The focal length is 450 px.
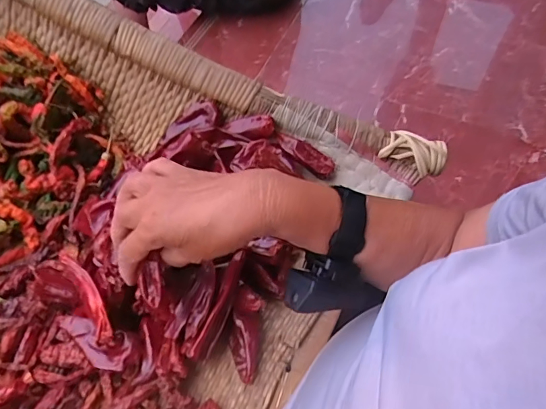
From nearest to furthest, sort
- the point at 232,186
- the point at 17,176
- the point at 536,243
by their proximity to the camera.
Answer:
the point at 536,243, the point at 232,186, the point at 17,176

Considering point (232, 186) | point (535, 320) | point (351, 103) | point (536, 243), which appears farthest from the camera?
point (351, 103)

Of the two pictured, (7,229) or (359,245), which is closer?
(359,245)

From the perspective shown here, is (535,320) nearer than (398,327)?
Yes

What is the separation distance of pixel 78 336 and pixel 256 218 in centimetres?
23.3

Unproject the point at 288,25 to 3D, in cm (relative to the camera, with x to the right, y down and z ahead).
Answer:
(5.2, -59.3, 147.3)

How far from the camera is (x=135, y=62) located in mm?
536

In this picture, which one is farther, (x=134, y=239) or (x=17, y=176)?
(x=17, y=176)

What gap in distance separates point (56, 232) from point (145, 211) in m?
0.198

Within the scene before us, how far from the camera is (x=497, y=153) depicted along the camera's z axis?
1.118 metres

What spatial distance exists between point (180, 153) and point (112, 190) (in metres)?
0.114

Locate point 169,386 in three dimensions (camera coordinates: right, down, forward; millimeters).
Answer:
(-91, 160, 393)

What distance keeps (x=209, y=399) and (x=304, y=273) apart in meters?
0.152

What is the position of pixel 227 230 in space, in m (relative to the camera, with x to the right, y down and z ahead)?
(-0.033, 0.019, 0.323)

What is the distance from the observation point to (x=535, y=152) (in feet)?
3.648

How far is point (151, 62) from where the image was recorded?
0.529 m

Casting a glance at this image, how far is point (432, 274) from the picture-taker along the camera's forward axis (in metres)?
0.291

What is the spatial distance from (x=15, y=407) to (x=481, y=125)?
1175mm

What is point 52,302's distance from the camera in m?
0.441

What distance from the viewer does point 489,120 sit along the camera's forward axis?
3.895 ft

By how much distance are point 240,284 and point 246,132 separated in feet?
0.594

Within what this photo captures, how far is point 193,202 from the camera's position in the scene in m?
0.332

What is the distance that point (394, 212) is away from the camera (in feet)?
1.214
